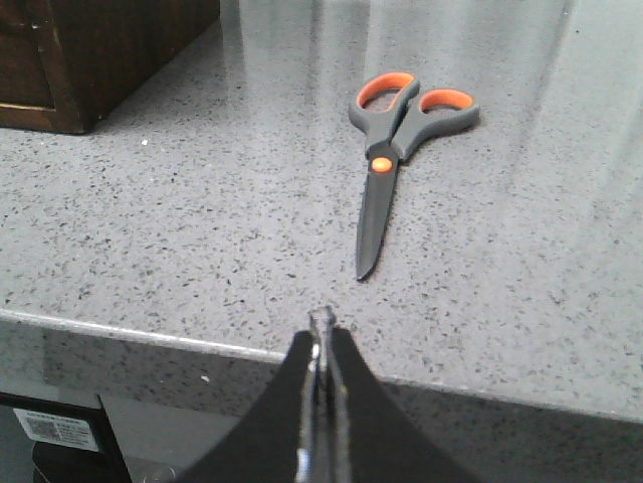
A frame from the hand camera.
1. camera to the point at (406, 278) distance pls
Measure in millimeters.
200 millimeters
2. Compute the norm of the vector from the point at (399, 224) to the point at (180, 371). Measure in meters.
0.114 meters
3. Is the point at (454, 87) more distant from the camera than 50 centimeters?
no
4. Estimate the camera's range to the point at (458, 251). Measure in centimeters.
21.5 centimeters
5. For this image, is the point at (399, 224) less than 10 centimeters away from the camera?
no
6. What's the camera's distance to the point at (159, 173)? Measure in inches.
10.0 inches
